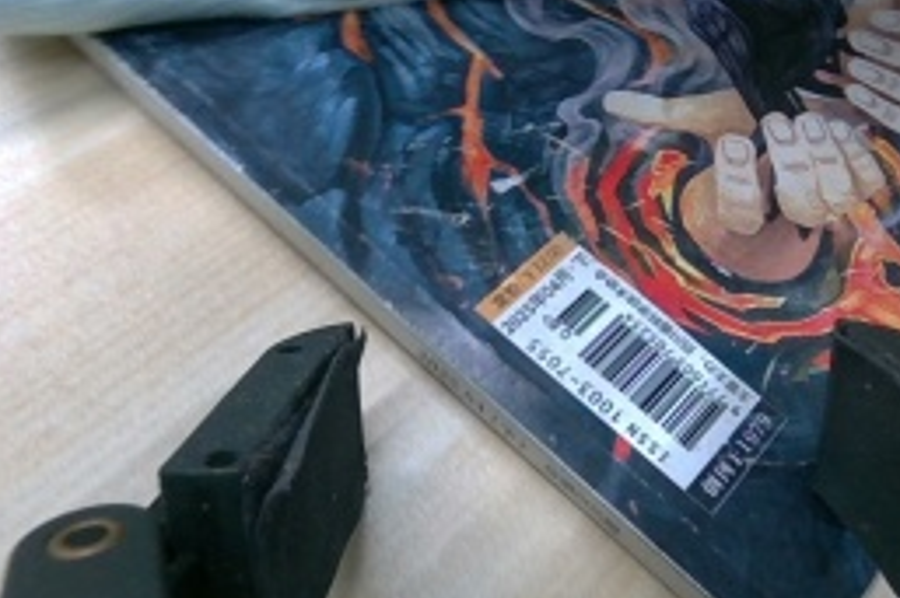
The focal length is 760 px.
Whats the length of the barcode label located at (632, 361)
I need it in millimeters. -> 41 millimeters
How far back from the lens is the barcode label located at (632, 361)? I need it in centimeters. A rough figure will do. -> 12 centimeters
